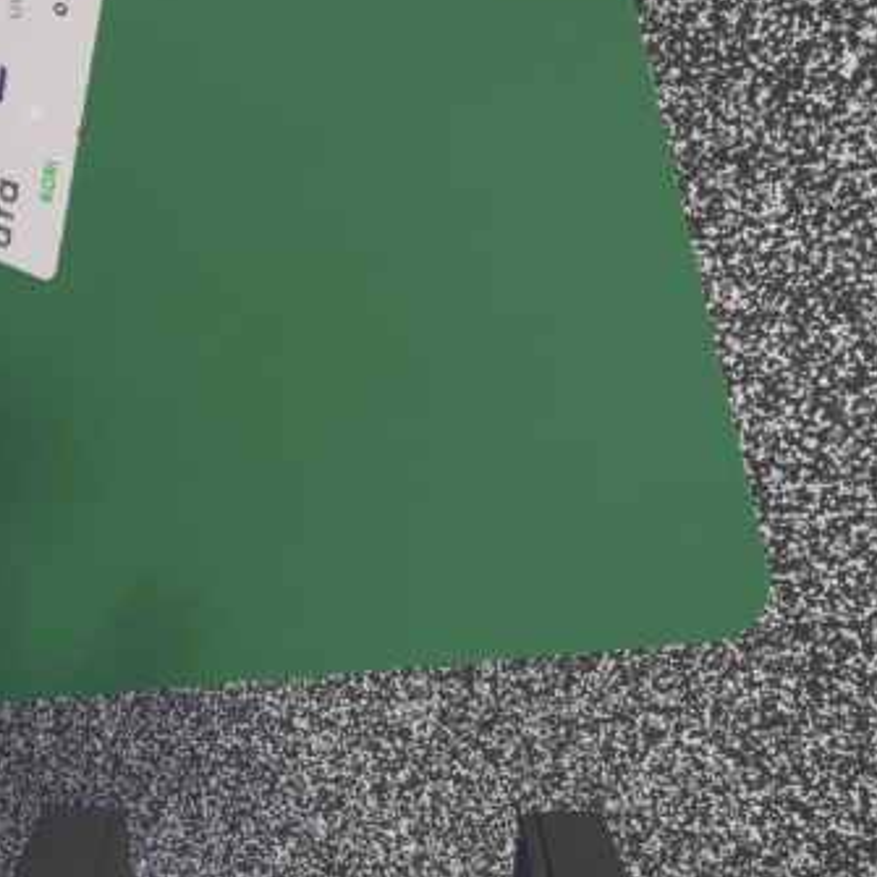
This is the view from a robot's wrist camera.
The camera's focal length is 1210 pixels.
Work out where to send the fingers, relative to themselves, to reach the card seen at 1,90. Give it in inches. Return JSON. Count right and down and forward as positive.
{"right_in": -3.5, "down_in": -1.2, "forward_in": 9.6}

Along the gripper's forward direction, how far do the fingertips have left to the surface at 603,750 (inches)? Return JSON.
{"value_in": 6.0}

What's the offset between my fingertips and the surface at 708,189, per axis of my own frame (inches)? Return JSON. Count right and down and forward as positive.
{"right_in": 3.1, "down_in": -0.9, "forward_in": 6.6}

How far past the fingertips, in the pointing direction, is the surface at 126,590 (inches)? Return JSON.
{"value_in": 8.3}

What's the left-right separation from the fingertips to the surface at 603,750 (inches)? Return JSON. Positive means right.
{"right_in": 2.6}

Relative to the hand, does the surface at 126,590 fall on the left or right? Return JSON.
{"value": "left"}

